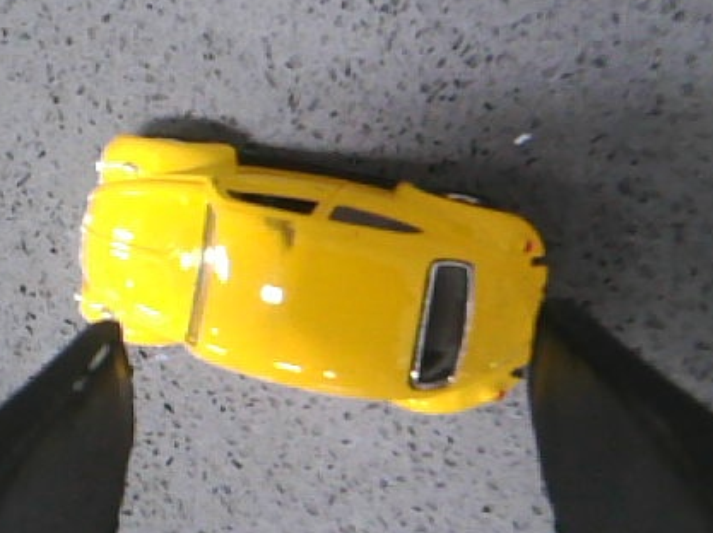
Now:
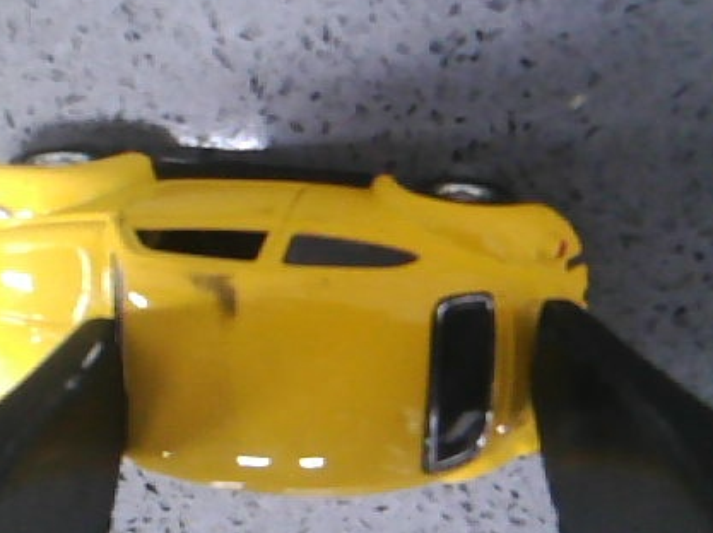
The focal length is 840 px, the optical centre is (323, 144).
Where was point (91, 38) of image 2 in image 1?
[178, 55]
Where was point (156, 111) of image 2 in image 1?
[217, 113]
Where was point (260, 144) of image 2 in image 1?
[289, 145]
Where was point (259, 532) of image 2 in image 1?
[248, 452]
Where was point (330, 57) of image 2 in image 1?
[349, 87]
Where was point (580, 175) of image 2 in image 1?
[520, 193]
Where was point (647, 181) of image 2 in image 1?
[568, 203]
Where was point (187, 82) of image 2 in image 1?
[243, 94]
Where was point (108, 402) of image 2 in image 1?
on the gripper
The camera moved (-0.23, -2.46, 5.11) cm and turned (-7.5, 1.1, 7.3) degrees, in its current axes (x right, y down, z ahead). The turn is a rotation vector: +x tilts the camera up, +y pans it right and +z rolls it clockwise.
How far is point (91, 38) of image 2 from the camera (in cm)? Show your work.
Match in image 1: (178, 55)
Lens distortion: small
Without the rotation = (178, 55) rotated by (7.5, -1.1, -7.3) degrees = (141, -38)
Shift in y = -38 - 38 = -76 px
Pixels from centre = -38 - 144 = -182 px
Depth = (focal length × move down - pixels from centre × move ahead) / shift = (840 × (-2.46) - (-182) × 5.11) / (-76) = (-2066.4 - (-930.02)) / (-76) = -1136.38 / (-76) = 15.0 cm
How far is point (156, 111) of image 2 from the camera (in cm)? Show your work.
Match in image 1: (217, 113)
Lens distortion: small
Without the rotation = (217, 113) rotated by (7.5, -1.1, -7.3) degrees = (189, 17)
Shift in y = 17 - 111 = -94 px
Pixels from centre = 17 - 144 = -127 px
Depth = (focal length × move down - pixels from centre × move ahead) / shift = (840 × (-2.46) - (-127) × 5.11) / (-94) = (-2066.4 - (-648.97)) / (-94) = -1417.43 / (-94) = 15.1 cm
